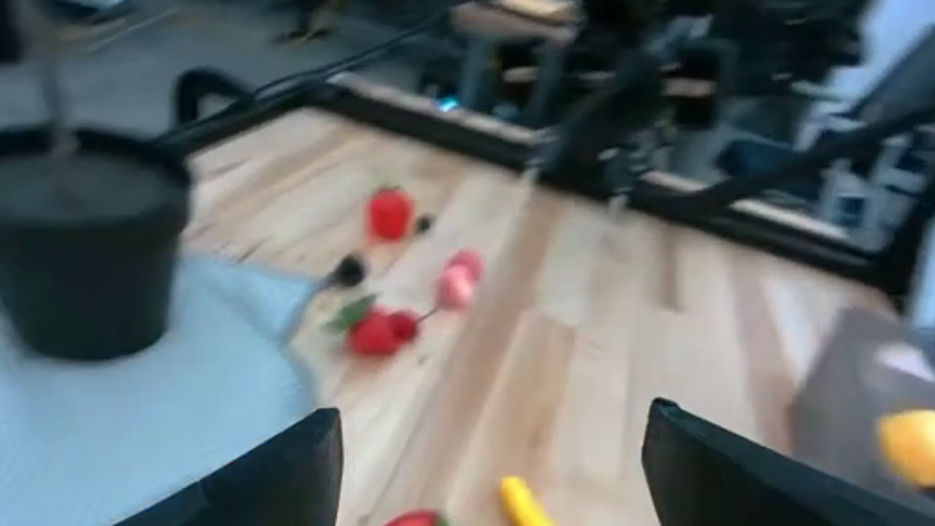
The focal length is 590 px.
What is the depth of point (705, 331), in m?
0.51
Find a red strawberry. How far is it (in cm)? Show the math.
Position in the image: (390, 205)
Edge pixels: (390, 187), (390, 238)
Apparent size = 238 - 187 = 51 px
Physical size ≈ 4.5 cm
Depth = focal length · physical size / apparent size = 590 · 4.5 / 51 = 52.1 cm
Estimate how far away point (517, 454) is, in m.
0.34
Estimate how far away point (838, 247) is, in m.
0.69
